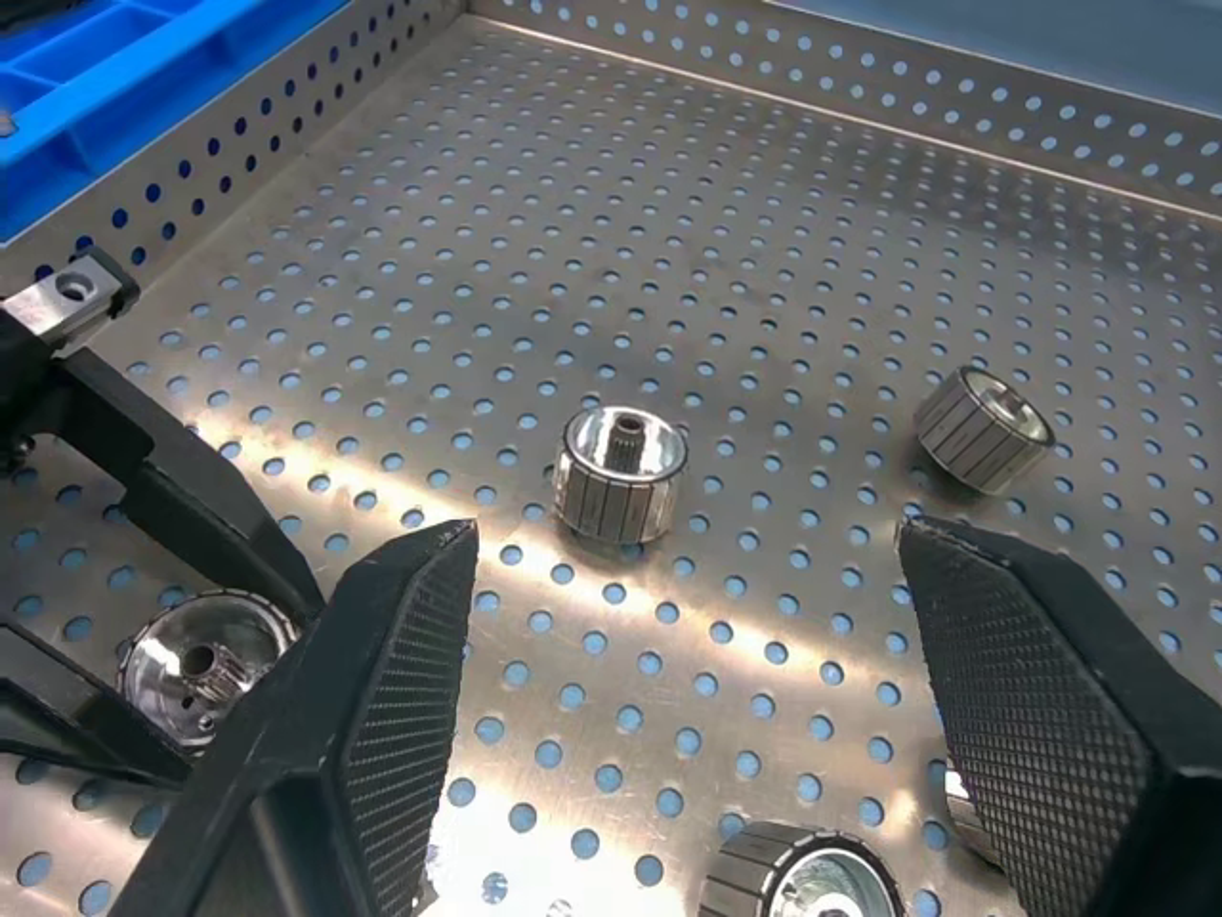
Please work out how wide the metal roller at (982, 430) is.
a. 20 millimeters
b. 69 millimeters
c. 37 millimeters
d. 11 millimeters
c. 37 millimeters
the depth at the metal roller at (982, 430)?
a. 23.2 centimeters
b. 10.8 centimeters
a. 23.2 centimeters
